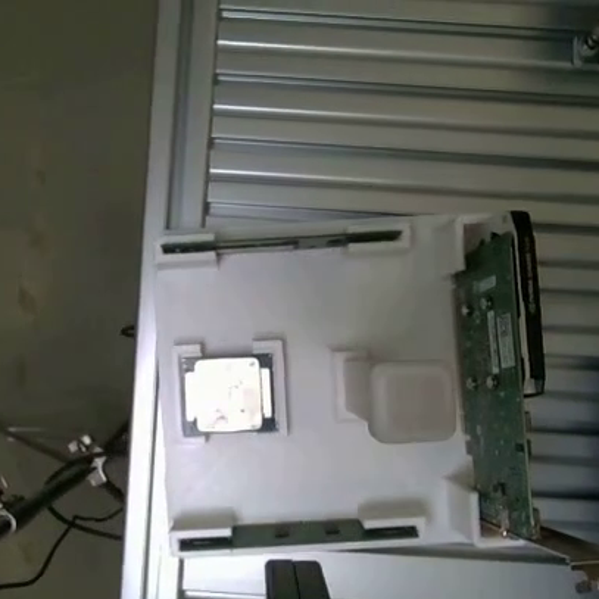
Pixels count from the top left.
direction to move the green expansion card to reach the square silver processor chip, left or right: left
The way the green expansion card must go, vertically in the frame, to land at the square silver processor chip is down.
